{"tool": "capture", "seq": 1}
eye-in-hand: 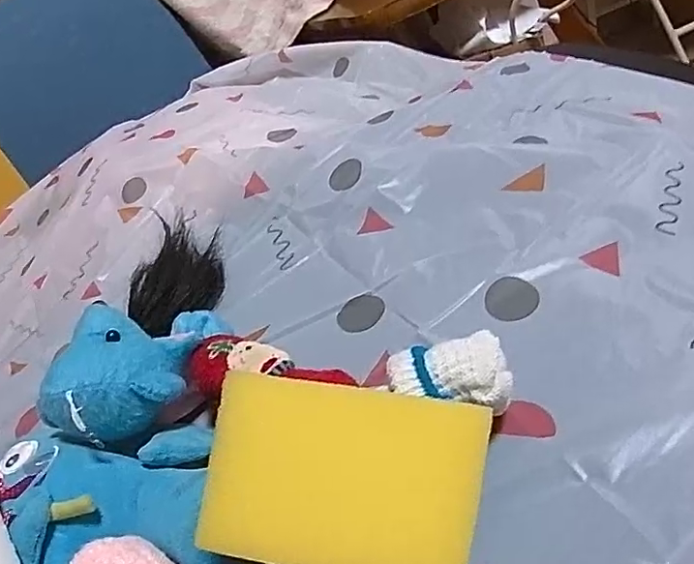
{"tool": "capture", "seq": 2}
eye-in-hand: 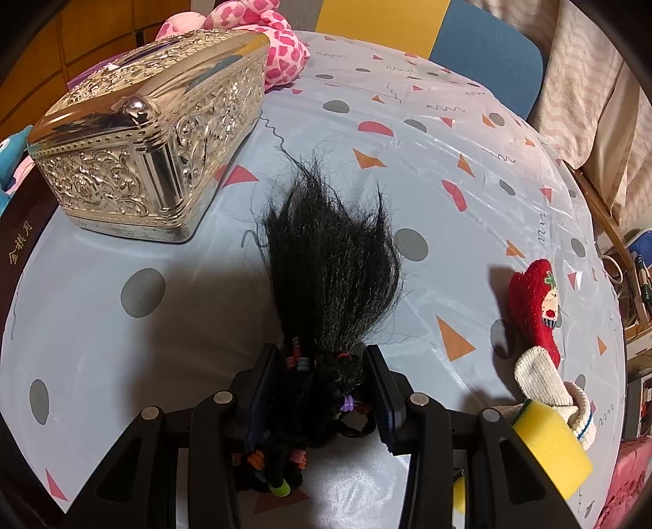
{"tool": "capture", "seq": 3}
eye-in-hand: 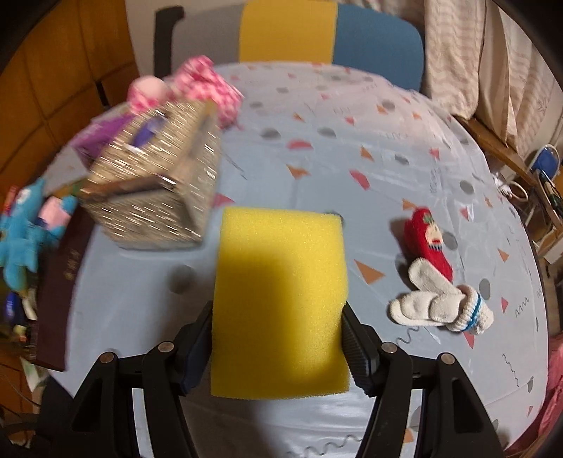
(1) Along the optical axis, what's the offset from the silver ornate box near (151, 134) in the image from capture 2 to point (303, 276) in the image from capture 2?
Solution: 4.2 cm
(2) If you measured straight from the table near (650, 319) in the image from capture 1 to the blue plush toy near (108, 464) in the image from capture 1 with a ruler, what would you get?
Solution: 27.5 cm
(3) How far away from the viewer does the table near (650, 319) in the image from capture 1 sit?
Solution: 26.5 cm
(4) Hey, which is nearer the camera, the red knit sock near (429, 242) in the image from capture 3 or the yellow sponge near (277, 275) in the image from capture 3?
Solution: the yellow sponge
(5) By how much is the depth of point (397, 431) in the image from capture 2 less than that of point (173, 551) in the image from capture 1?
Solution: 15.9 cm
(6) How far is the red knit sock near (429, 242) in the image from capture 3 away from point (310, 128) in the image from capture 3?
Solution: 27.4 cm
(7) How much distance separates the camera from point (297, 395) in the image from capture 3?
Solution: 8.5 cm
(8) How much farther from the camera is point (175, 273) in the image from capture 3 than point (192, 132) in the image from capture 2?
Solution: 11.0 cm
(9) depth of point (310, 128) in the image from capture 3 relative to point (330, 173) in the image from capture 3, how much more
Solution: 6.0 cm
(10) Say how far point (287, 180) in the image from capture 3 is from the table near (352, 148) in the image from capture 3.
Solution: 13.8 cm
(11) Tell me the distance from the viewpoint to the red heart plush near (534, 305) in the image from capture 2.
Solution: 12.4 cm
